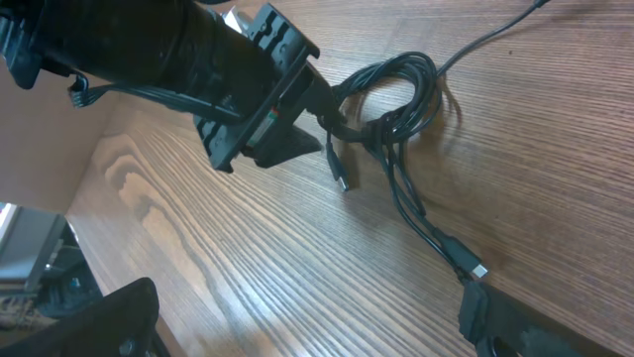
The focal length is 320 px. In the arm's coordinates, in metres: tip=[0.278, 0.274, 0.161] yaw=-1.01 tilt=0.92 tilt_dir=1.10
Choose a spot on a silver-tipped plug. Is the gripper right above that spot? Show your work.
Silver-tipped plug: pixel (475, 270)
Where the gripper would land: (448, 291)
Error right in the picture ≈ 0.021 m
Error up in the picture ≈ 0.014 m
Picture right, in the arm's axes = (cos(yaw), sin(yaw)) = (cos(-1.01), sin(-1.01)) = (0.532, -0.847)
Picture up, in the arm's axes = (-sin(yaw), cos(yaw)) = (0.847, 0.532)
Move = error right × picture right + error up × picture up = 0.021 × (0.532, -0.847) + 0.014 × (0.847, 0.532) = (0.023, -0.010) m
Goal = tip + move = (0.278, 0.274) + (0.023, -0.010) = (0.301, 0.264) m
Length of the move = √(0.023² + (-0.010)²) = 0.025 m
Lined up (within 0.02 m)? 0.025 ≥ 0.02, so no
